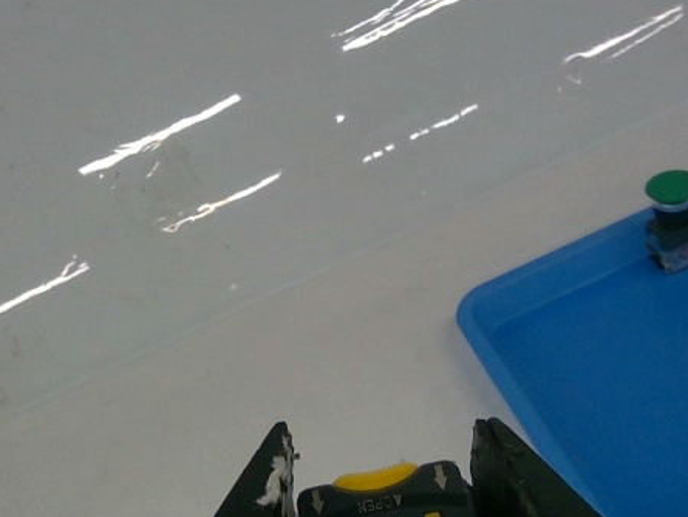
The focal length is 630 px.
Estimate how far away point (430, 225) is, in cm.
67.6
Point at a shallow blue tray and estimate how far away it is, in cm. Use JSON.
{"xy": [660, 387], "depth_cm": 42.8}
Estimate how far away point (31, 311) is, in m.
0.678
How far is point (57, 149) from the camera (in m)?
0.635
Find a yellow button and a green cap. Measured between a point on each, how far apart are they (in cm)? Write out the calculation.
Yellow button: pixel (385, 477), depth ≈ 9.5 cm
Green cap: pixel (677, 186), depth ≈ 45.7 cm
Gap in the image plane ≈ 27.0 cm
Depth gap = 45.7 - 9.5 = 36.2 cm
Total distance = √(gap in the image plane² + depth gap²) = √(27.0² + 36.2²) = 45.2 cm
